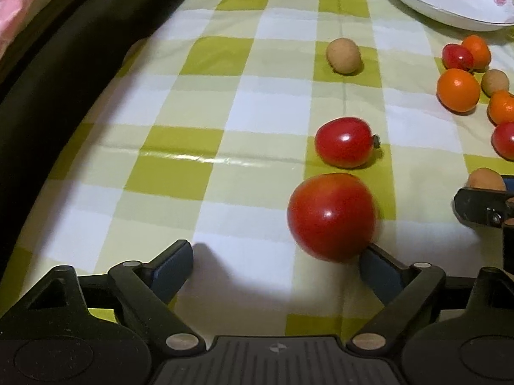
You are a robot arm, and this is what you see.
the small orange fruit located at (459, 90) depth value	203 millimetres
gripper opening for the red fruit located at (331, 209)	41 millimetres
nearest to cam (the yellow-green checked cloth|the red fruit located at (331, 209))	the red fruit
